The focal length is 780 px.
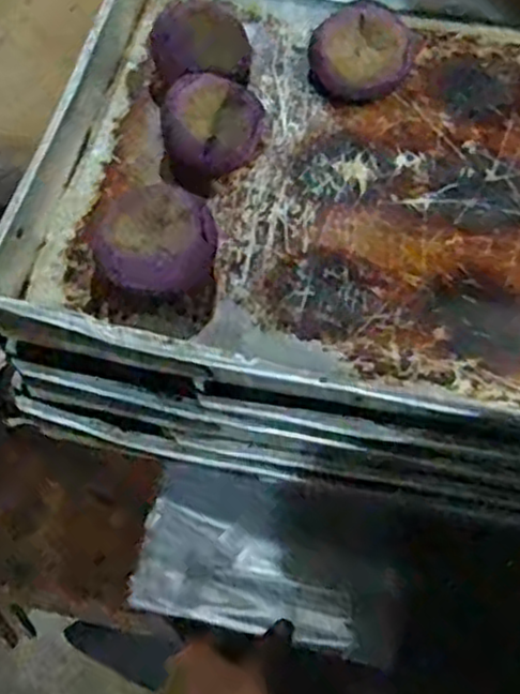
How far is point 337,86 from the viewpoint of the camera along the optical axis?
61.5cm

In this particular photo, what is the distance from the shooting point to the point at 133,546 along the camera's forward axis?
615 mm

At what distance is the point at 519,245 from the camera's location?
22.04 inches

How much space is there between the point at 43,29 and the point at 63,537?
624 mm

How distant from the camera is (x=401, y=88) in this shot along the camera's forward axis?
625 millimetres

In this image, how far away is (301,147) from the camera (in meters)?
0.597

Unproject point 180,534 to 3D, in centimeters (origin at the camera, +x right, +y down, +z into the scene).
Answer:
(-6.3, 14.2, 62.5)

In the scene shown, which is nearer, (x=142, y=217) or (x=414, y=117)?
(x=142, y=217)

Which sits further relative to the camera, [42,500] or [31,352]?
[42,500]

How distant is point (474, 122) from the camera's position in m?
0.612

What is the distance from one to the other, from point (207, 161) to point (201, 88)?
0.175 feet

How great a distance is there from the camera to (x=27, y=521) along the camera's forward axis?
608 mm

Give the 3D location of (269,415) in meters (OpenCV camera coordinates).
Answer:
(0.004, 0.040, 0.496)

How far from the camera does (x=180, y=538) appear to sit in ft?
2.047

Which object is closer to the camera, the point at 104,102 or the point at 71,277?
the point at 71,277

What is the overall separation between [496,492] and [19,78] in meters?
0.689

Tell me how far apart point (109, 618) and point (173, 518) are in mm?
84

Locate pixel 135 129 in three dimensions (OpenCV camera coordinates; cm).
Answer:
(-9.8, -17.1, 59.1)

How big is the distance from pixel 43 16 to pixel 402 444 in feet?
2.396

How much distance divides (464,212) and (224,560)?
31.6cm

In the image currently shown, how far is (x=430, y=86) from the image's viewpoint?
0.628 metres
